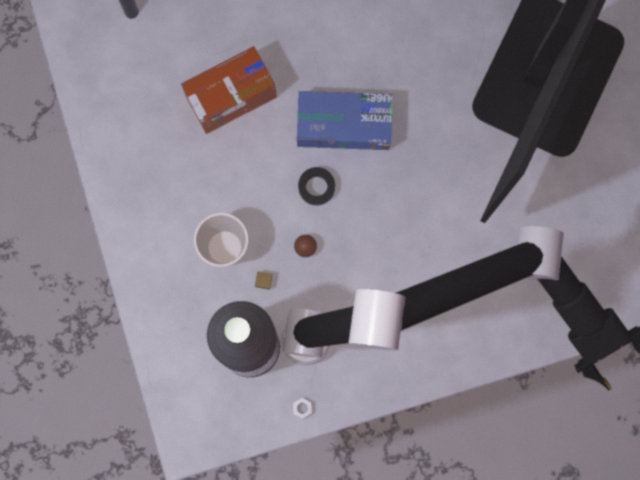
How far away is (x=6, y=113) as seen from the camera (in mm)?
2724

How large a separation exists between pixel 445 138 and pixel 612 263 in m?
0.308

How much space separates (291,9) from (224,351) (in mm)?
601

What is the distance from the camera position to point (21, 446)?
103.03 inches

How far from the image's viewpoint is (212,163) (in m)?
1.897

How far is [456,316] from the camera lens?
186.3 cm

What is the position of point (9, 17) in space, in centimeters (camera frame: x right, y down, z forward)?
(-67.4, -48.3, 275.6)

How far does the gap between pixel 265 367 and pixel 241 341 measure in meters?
0.205

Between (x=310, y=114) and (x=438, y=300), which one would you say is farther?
(x=310, y=114)

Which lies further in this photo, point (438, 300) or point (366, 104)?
point (366, 104)

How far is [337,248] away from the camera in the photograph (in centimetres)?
187.8

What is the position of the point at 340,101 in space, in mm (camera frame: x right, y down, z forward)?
(30, -203, 1861)

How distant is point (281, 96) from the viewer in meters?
1.913

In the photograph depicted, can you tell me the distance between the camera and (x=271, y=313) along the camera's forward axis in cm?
186.3

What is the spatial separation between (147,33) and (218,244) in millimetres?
343

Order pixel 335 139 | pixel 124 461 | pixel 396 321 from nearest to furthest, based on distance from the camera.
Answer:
1. pixel 396 321
2. pixel 335 139
3. pixel 124 461

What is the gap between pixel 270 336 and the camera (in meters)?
1.615

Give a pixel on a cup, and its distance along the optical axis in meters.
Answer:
[220,239], 1.875 meters

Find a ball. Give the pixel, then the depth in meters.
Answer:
(305, 245), 1.844 meters
